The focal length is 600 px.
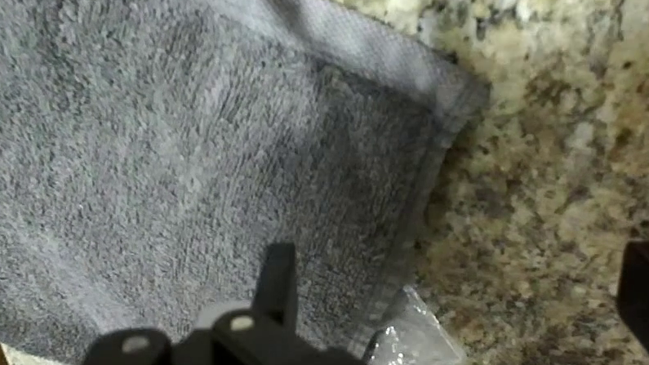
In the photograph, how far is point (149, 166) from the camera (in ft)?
0.90

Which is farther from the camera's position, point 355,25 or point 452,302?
point 452,302

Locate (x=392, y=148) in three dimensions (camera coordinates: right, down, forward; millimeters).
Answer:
(26, -13, 230)

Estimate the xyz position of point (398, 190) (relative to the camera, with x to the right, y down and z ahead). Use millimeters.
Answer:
(30, 3, 238)

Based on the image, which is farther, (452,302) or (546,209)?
(452,302)

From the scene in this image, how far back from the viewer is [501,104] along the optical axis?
220mm

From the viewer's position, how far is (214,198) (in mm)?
270

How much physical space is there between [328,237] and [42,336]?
24.7 cm

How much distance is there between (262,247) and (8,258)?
176 millimetres

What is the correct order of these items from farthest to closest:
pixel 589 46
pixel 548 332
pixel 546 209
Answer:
pixel 548 332, pixel 546 209, pixel 589 46

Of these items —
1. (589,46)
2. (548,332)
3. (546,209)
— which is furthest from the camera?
(548,332)

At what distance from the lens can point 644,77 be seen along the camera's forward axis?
0.20 meters

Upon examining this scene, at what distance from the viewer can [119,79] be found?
0.823ft

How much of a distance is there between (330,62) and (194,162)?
7.9cm

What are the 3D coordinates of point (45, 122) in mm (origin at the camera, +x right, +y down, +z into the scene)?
(-127, -27, 280)

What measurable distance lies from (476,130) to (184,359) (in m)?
0.15

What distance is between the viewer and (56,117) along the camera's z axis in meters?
0.28

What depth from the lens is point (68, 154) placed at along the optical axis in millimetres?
286

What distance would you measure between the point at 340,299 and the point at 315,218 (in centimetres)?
4.6

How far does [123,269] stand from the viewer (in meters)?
0.32

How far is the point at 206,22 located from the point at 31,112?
0.345ft

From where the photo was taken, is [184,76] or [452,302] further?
[452,302]

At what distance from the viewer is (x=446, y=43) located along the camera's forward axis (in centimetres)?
21.4
